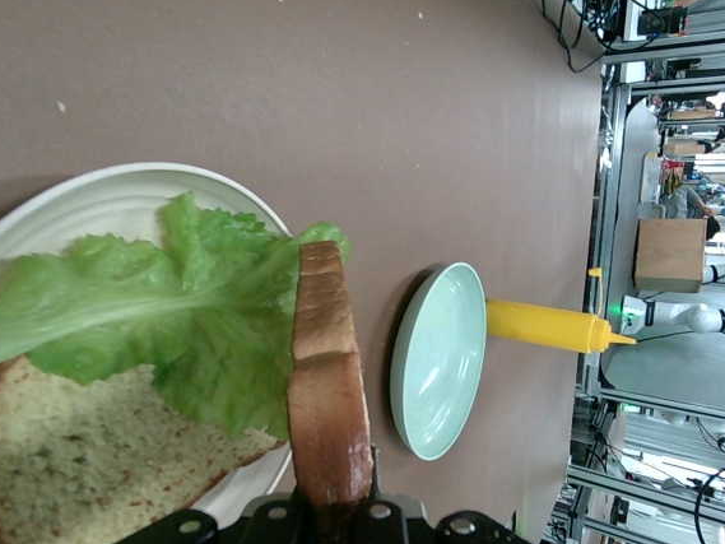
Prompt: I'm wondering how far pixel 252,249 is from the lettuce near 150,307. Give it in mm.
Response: 52 mm.

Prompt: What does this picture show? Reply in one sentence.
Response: A gripper holds a piece of bread beside a plate with lettuce and more bread, on a brown table that also has a small dish and a squeeze bottle.

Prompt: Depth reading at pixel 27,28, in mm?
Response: 189 mm.

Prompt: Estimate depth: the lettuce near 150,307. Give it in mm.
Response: 210 mm.

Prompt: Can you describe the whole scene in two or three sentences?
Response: The view is turned sideways and shows a brown tabletop with a plate of bread and leafy greens, a pale green dish and a yellow bottle. A dark gripper at the edge of the view is holding a slice of bread. Behind the table is a cluttered workspace with metal frames, cables, a cardboard box and a white robot arm.

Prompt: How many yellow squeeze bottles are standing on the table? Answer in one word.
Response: One

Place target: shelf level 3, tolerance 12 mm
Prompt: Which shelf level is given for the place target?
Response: The place target is on shelf level 3.

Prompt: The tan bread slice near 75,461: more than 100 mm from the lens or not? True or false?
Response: True.

